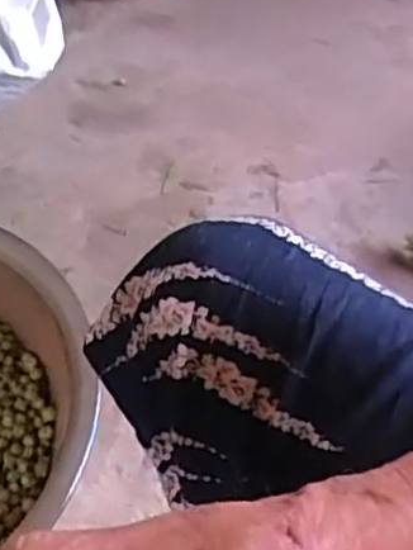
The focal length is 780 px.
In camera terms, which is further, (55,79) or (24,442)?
(55,79)

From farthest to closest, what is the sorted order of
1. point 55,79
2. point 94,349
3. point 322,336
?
1. point 55,79
2. point 94,349
3. point 322,336

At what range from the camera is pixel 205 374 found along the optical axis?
418 millimetres

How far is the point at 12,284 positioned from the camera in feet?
2.64

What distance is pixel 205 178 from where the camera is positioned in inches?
42.02

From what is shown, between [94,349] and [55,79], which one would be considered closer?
[94,349]

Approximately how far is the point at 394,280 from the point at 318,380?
60.9cm

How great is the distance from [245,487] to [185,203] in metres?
0.64

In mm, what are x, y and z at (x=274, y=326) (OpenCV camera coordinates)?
(34, 26, 406)

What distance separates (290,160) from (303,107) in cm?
15.7

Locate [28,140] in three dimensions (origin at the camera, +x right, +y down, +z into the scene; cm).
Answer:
(-24.9, -18.9, 107.3)

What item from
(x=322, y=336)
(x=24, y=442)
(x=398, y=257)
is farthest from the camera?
(x=398, y=257)

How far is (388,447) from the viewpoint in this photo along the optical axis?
15.40 inches

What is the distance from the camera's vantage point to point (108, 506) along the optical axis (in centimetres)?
78.4

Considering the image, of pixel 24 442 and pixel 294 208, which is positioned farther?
pixel 294 208

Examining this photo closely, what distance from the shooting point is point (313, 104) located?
1.22 metres

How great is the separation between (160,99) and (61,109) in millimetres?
161

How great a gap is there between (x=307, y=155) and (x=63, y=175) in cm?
34.5

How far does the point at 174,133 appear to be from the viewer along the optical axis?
1128 mm

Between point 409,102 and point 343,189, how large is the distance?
0.818 feet

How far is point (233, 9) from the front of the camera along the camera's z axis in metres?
1.31

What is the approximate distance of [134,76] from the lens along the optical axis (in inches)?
47.17

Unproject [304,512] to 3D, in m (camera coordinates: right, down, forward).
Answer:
(0.028, 0.068, 0.234)
